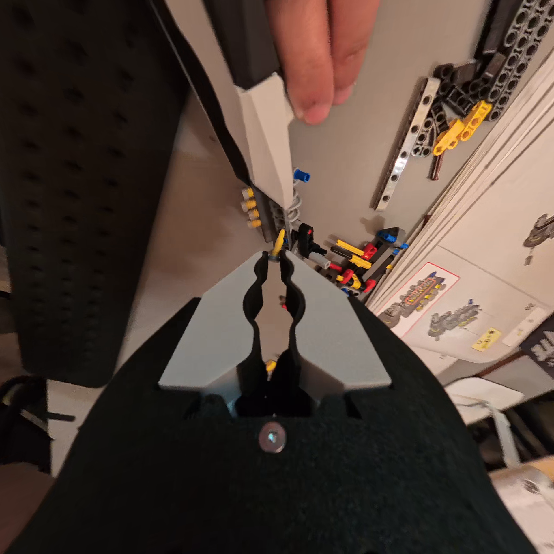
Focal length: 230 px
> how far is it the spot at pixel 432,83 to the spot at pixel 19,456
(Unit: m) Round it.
About 1.31 meters
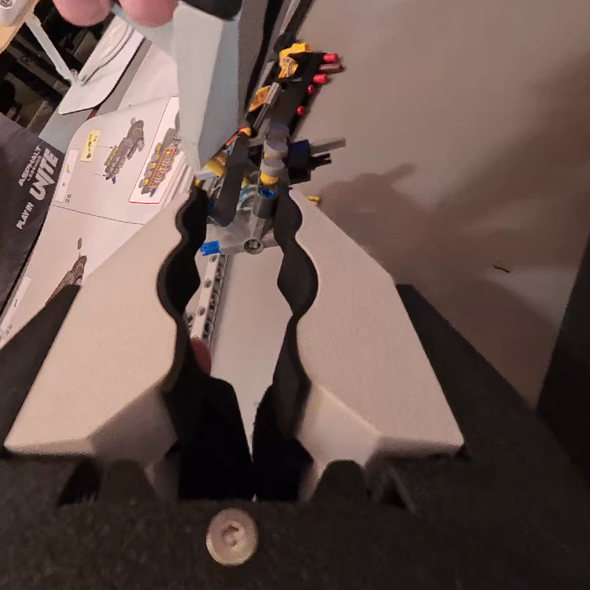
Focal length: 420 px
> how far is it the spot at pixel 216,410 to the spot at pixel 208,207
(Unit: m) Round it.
About 0.11 meters
